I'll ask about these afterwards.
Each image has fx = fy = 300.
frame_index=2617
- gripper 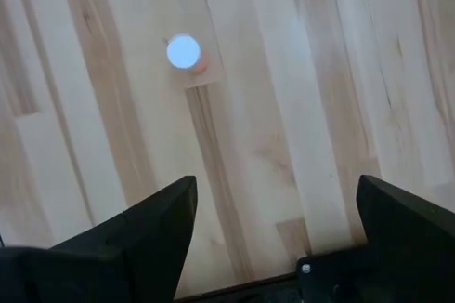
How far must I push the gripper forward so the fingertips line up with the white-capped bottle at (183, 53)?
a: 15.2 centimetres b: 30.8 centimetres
a
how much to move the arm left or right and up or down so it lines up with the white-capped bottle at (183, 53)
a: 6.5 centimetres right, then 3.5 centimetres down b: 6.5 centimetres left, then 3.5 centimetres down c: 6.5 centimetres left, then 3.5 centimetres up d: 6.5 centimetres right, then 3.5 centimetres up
c
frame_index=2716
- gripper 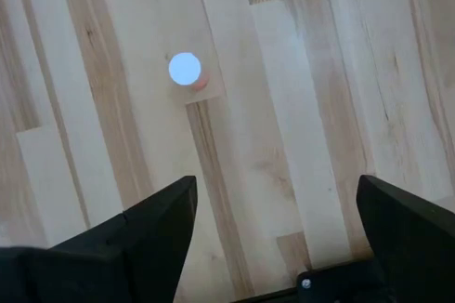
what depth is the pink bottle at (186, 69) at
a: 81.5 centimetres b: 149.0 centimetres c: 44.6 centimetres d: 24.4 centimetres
d
